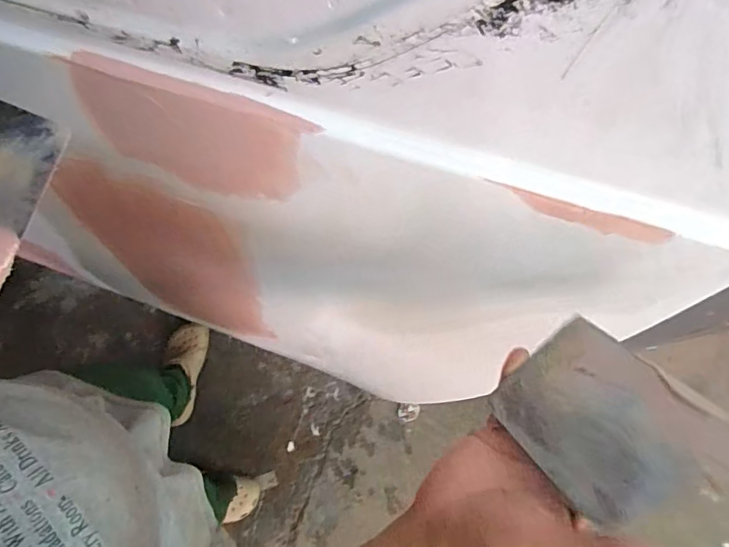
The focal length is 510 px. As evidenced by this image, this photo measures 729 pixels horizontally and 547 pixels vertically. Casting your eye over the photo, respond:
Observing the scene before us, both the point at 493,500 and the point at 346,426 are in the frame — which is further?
the point at 346,426

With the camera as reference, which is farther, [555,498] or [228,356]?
[228,356]

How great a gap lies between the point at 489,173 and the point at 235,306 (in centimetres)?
45.7

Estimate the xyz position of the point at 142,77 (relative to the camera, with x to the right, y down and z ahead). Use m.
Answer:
(-0.163, -0.143, 0.357)

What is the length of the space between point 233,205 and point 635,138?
1.031ft

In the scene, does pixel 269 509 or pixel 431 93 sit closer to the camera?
pixel 431 93

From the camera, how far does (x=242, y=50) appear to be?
33.0 centimetres

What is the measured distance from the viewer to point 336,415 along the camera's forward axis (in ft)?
4.627

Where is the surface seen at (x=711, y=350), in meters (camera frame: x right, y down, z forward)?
(1.019, 0.226, 1.588)

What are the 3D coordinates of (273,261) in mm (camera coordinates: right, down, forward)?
(-97, -13, 529)

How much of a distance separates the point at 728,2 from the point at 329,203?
261 millimetres

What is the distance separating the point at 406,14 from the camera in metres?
0.278

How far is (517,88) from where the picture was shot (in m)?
0.294

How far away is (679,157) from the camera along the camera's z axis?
0.299m

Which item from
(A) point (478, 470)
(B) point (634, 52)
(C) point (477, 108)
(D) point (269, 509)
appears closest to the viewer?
(B) point (634, 52)

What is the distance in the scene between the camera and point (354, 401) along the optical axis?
1433 millimetres

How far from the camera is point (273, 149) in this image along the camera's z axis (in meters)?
0.374

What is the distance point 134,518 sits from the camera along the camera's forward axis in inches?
15.54

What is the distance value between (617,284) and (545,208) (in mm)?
96

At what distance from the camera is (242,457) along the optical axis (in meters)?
1.371

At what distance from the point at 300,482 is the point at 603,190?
1261 millimetres

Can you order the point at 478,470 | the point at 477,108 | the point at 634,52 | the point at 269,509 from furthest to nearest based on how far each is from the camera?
the point at 269,509 → the point at 478,470 → the point at 477,108 → the point at 634,52

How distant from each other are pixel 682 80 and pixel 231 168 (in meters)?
0.301
